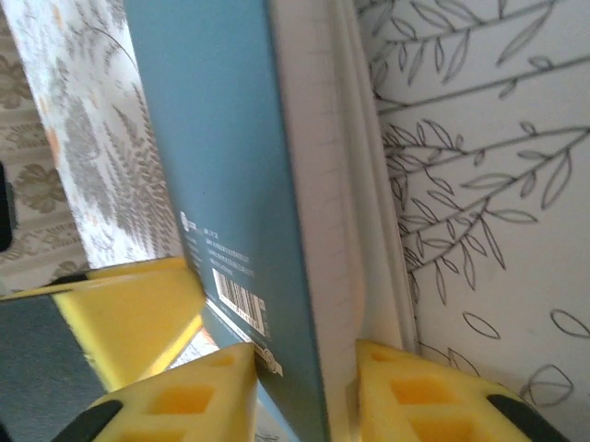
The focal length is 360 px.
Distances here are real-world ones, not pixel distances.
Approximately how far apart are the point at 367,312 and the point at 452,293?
0.019m

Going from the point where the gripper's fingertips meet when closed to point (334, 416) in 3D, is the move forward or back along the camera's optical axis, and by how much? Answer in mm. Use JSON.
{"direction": "back", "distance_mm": 21}

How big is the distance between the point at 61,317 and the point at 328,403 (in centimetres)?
7.8

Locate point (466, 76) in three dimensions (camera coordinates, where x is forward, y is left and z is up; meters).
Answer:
(0.061, -0.029, 0.024)

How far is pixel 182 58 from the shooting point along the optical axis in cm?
8.1

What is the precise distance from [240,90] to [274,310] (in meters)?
0.045

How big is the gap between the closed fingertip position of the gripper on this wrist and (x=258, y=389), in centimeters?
2.2

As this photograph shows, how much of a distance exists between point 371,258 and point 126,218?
0.742 feet

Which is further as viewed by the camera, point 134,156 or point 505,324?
point 134,156

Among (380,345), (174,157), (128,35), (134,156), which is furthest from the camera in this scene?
(134,156)

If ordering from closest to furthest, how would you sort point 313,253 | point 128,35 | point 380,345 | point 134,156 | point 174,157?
point 313,253, point 380,345, point 174,157, point 128,35, point 134,156

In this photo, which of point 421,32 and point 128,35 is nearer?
point 421,32

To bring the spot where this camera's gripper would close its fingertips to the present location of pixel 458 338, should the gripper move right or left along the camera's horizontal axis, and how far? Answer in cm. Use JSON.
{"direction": "right", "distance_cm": 3.3}

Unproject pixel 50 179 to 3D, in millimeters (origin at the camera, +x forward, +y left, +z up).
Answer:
(497, 346, 58)

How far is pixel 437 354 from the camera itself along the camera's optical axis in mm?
82

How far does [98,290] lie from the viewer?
10.4 centimetres

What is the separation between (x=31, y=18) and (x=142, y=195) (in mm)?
227

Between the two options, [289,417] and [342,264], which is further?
[289,417]

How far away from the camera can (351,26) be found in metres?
0.070

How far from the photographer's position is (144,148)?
188 millimetres

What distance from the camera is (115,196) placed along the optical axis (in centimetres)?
26.3

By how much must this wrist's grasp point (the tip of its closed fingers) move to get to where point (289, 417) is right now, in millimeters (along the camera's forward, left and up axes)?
(-4, 3, -14)

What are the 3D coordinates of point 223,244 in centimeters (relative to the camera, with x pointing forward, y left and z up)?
(9.3, 1.9, -0.6)

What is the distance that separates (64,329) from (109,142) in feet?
0.553

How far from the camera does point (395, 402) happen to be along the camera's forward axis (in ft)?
0.202

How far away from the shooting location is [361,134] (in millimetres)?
71

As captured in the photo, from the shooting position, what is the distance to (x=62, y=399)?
10.2 cm
